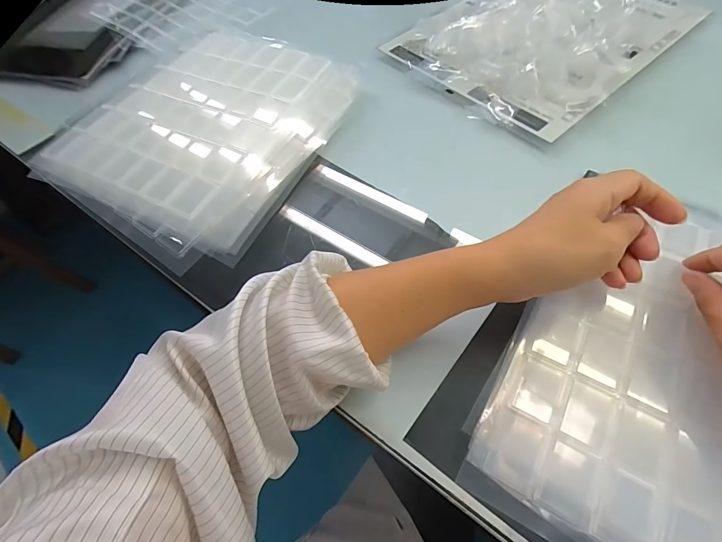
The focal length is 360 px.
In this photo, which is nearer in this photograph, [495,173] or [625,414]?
[625,414]

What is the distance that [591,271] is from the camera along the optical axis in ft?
0.68

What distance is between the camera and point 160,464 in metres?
0.17

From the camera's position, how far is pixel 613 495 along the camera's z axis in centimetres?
20.6

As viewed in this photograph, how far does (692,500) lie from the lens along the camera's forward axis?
20.1 cm

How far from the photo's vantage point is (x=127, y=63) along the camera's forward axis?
1.663ft

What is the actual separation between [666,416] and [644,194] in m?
0.14

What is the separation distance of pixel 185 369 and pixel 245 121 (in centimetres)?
26.4

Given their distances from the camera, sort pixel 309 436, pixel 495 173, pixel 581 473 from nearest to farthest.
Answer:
pixel 581 473 → pixel 495 173 → pixel 309 436

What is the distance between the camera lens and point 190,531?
16.7cm

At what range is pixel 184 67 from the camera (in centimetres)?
43.5

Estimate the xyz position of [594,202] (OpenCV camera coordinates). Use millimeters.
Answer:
(139, -41, 212)

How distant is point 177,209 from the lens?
31.4cm

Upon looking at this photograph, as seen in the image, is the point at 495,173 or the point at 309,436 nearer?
the point at 495,173

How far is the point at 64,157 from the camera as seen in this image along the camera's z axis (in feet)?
1.19

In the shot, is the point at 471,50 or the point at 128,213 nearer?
the point at 128,213

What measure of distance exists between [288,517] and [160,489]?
0.62 metres

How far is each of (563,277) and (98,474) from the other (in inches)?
10.37

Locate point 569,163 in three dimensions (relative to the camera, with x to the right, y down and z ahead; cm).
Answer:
(21.1, -10.9, 35.9)

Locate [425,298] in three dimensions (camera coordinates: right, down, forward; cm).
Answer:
(4.0, 1.7, 21.7)

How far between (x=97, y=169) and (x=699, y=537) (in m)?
0.53

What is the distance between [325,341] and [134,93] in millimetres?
398

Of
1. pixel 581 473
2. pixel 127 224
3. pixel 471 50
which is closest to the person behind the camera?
pixel 581 473
